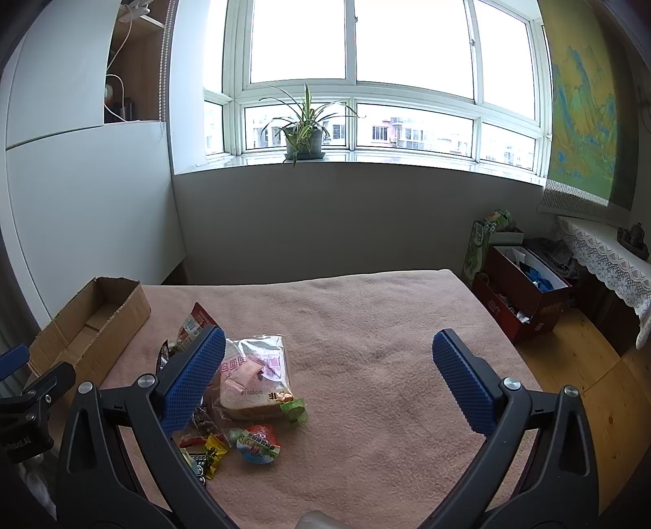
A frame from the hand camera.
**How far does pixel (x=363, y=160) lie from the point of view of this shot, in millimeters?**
approximately 794 millimeters

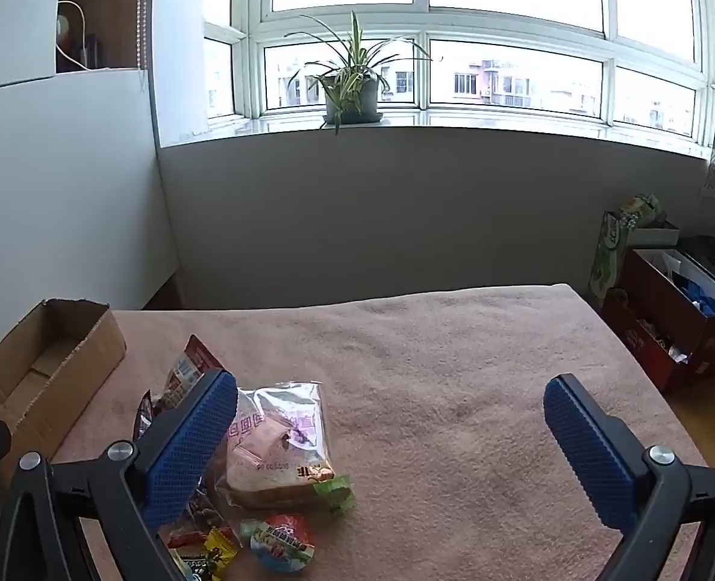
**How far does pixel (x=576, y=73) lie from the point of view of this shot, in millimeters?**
approximately 1235 millimeters

